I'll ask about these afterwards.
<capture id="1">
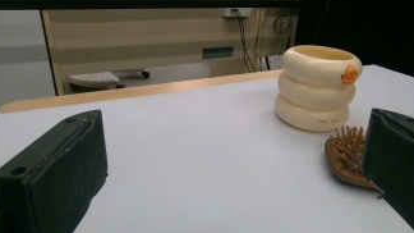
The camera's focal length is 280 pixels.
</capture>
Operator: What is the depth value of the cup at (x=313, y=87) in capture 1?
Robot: 0.349m
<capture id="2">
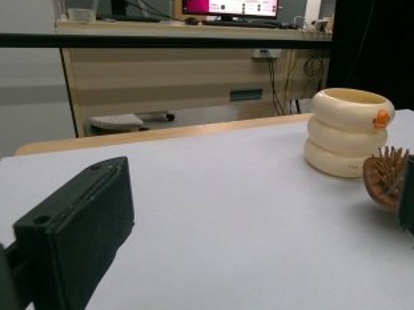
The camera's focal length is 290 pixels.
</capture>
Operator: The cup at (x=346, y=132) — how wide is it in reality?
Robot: 0.098m
